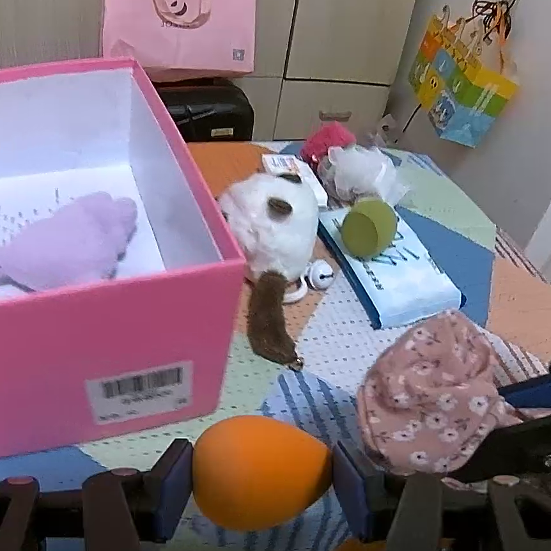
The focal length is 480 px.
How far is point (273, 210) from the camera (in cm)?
29.9
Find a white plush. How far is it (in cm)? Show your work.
Pixel: (279, 245)
Edge pixels: (256, 174), (299, 276)
Size in pixels = sqrt((299 - 256)**2 + (276 - 174)**2) = 111 px
Actual size ~ 7.7 cm
Depth = focal length * actual size / size in pixels = 480 * 7.7 / 111 = 33.3 cm
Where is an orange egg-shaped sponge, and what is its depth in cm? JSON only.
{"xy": [258, 470], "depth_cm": 13.9}
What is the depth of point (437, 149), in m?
1.102
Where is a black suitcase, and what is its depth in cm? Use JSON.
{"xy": [208, 110], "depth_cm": 88.4}
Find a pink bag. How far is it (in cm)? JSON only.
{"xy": [183, 18], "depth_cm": 79.8}
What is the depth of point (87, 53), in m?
0.879
